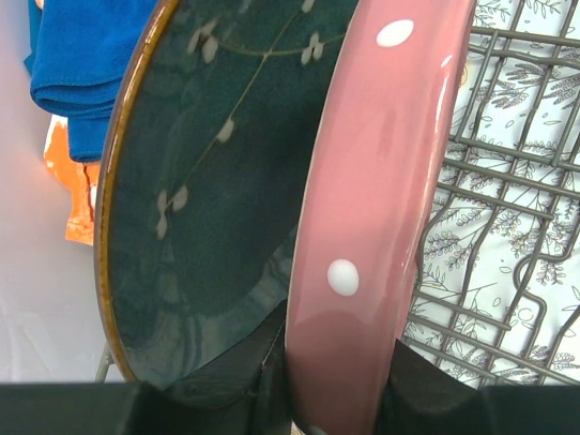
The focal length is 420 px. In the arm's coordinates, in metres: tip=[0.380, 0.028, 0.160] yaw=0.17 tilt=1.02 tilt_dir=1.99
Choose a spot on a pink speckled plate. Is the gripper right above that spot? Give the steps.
Pink speckled plate: pixel (384, 129)
Going straight down, the gripper lands at: (404, 307)
Error right in the picture ≈ 0.038 m (as if seen from straight overhead; perspective puts the point's pixel left of the landing spot)
Error up in the picture ≈ 0.036 m
Picture right, in the arm's axes = (cos(yaw), sin(yaw)) = (cos(0.17), sin(0.17)) = (0.986, 0.169)
Picture up, in the arm's axes = (-sin(yaw), cos(yaw)) = (-0.169, 0.986)
Move = error right · picture right + error up · picture up = 0.038 · (0.986, 0.169) + 0.036 · (-0.169, 0.986) = (0.031, 0.042) m
Target = tip + move = (0.380, 0.028) + (0.031, 0.042) = (0.411, 0.070) m
Distance to move = √(0.031² + 0.042²) = 0.052 m
Lined up (within 0.02 m)? 0.052 ≥ 0.02, so no
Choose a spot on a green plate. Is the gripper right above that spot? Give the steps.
Green plate: pixel (223, 122)
Going straight down, the gripper lands at: (404, 307)
Error right in the picture ≈ -0.021 m
Error up in the picture ≈ 0.058 m
Picture right, in the arm's axes = (cos(yaw), sin(yaw)) = (cos(0.17), sin(0.17)) = (0.986, 0.169)
Picture up, in the arm's axes = (-sin(yaw), cos(yaw)) = (-0.169, 0.986)
Move = error right · picture right + error up · picture up = -0.021 · (0.986, 0.169) + 0.058 · (-0.169, 0.986) = (-0.031, 0.054) m
Target = tip + move = (0.380, 0.028) + (-0.031, 0.054) = (0.349, 0.082) m
Distance to move = √((-0.031)² + 0.054²) = 0.062 m
Lined up (within 0.02 m)? 0.062 ≥ 0.02, so no
